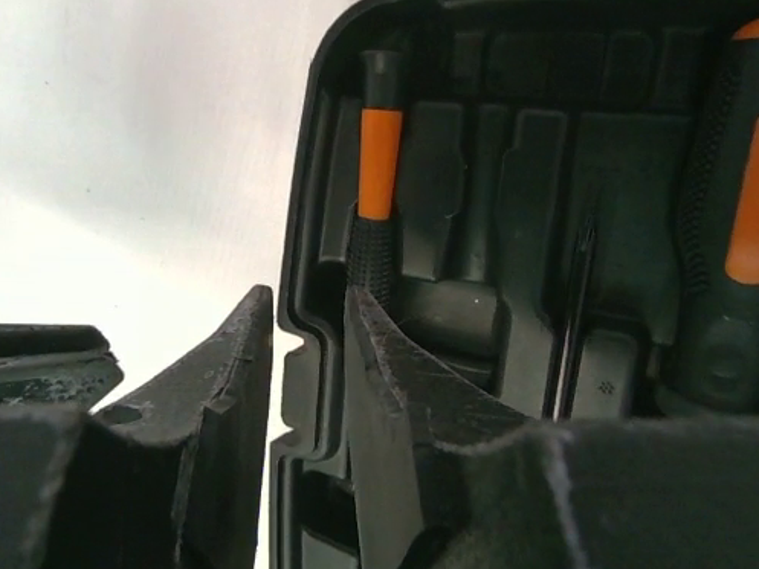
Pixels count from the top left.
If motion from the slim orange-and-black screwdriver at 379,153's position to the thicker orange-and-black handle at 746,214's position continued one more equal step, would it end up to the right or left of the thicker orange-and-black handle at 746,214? Right
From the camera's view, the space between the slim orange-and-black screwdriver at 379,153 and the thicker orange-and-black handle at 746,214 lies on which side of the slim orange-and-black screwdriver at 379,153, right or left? Right
